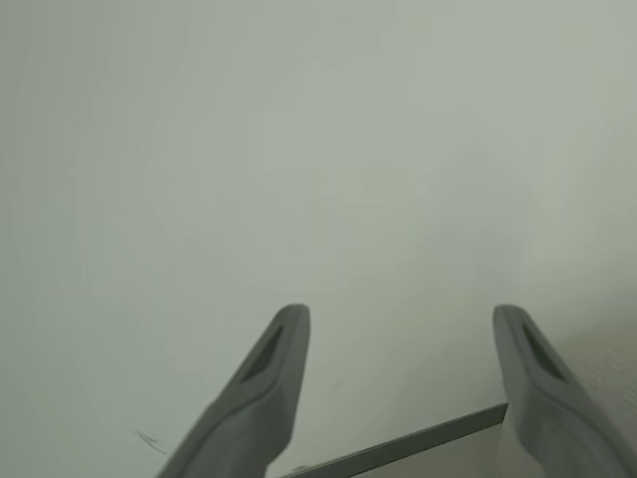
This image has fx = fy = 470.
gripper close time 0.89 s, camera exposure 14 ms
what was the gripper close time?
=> The gripper close time was 0.89 s.
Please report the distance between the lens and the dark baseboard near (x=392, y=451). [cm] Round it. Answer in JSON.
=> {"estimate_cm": 79}
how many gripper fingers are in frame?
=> two
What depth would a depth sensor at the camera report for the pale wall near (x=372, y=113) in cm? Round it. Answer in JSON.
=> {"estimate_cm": 62}
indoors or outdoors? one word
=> Indoors
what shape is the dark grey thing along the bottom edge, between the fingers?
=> long, straight, narrow strip
